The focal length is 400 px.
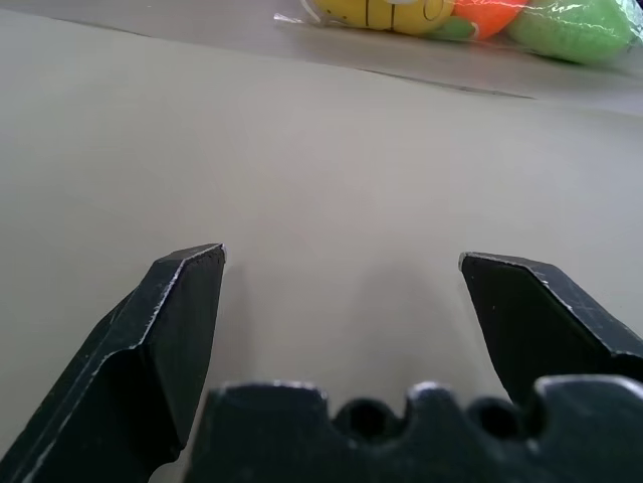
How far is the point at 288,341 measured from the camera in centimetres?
9.8

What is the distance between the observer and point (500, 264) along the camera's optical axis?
8.2cm

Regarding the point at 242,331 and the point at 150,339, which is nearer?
the point at 150,339

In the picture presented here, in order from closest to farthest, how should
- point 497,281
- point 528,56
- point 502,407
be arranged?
1. point 502,407
2. point 497,281
3. point 528,56

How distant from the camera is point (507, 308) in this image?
0.079 meters

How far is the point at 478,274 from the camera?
90mm

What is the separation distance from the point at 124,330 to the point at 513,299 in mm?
70

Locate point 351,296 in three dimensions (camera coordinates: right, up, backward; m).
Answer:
(0.009, -0.015, -0.106)

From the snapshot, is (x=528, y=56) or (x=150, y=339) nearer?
(x=150, y=339)

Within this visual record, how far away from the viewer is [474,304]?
0.091m

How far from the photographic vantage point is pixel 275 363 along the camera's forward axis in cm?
9.5

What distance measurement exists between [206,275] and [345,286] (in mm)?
39

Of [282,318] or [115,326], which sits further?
[282,318]

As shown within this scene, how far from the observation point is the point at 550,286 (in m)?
0.069

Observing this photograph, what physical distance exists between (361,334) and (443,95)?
15.3 centimetres

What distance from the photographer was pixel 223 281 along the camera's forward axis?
10.7 cm

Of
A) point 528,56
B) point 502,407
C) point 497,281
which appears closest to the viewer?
point 502,407

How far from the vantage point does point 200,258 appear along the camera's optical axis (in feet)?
0.272

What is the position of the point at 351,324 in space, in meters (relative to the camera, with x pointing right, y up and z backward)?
(0.009, -0.021, -0.101)

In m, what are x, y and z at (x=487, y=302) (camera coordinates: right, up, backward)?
(0.038, -0.014, -0.087)

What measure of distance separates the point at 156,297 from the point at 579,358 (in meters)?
0.069

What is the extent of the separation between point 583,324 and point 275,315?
0.219 feet

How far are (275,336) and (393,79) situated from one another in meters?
0.164
